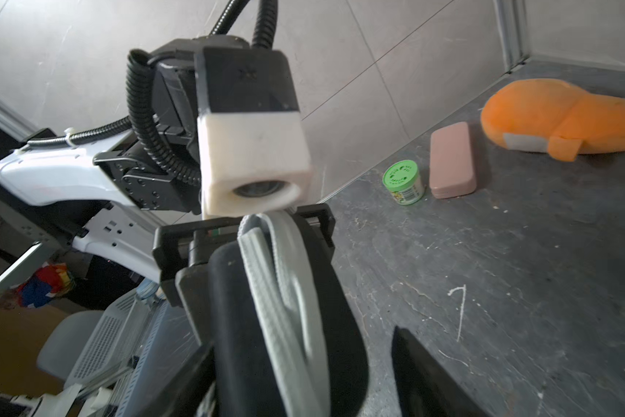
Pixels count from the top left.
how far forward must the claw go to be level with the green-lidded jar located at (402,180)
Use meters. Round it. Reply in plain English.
Along the gripper's pointing direction, the green-lidded jar located at (402,180) lies ahead of the fingertips by 0.36m.

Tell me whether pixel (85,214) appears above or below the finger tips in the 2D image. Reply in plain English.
In the 2D image, pixel (85,214) is above the finger tips.

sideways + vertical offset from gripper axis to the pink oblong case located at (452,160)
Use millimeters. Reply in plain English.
The sideways and vertical offset from the gripper's axis to the pink oblong case located at (452,160) is 243mm right and 51mm down.

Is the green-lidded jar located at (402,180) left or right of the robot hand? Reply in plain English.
Relative to the end effector, the green-lidded jar located at (402,180) falls on the right.

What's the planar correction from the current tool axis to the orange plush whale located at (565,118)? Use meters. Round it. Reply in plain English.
Aligning the claw with the orange plush whale located at (565,118) in the end effector's frame takes 0.32m right and 0.03m up.

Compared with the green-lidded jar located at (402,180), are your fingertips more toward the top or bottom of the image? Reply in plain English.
The fingertips are closer to the bottom edge than the green-lidded jar located at (402,180).

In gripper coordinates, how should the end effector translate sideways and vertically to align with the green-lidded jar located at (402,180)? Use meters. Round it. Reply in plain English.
The in-plane displacement from the gripper axis to the green-lidded jar located at (402,180) amounts to 0.16m right and 0.09m down.

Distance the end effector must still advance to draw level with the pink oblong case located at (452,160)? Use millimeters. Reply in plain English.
The axial distance from the jaws to the pink oblong case located at (452,160) is 359mm.

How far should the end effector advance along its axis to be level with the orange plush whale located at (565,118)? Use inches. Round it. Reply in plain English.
The orange plush whale located at (565,118) lies ahead of the gripper tips, along the gripper axis, by 11in.

